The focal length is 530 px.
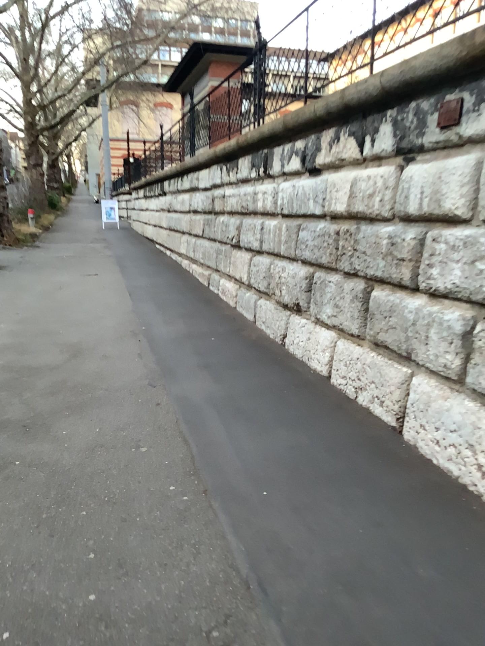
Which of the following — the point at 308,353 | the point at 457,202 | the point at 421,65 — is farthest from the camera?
the point at 308,353

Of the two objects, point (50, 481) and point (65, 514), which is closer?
point (65, 514)

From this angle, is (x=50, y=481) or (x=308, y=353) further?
(x=308, y=353)

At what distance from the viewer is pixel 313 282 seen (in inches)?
192

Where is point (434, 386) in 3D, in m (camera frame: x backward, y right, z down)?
(-3.22, 1.16, 0.42)

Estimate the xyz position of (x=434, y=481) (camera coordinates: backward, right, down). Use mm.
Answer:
(-2859, 1033, 890)

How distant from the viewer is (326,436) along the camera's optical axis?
3.40m

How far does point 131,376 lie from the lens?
14.7 feet

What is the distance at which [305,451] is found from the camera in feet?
10.5

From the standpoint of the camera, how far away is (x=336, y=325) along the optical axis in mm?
4484

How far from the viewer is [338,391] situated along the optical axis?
13.9 feet

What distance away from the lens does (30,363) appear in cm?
484

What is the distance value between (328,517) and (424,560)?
464mm

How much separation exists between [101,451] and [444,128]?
284 cm

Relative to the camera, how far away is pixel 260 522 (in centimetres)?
248

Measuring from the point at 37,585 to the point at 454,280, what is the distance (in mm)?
2601

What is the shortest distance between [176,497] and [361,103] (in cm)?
310

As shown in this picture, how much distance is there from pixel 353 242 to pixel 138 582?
118 inches

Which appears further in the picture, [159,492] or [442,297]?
[442,297]

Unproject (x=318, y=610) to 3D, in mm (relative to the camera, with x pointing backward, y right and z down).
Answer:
(-1943, 279, 1073)

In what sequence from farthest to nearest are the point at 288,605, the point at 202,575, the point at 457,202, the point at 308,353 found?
the point at 308,353, the point at 457,202, the point at 202,575, the point at 288,605

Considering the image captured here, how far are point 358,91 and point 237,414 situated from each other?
2556 millimetres

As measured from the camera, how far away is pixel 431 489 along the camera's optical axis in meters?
2.78
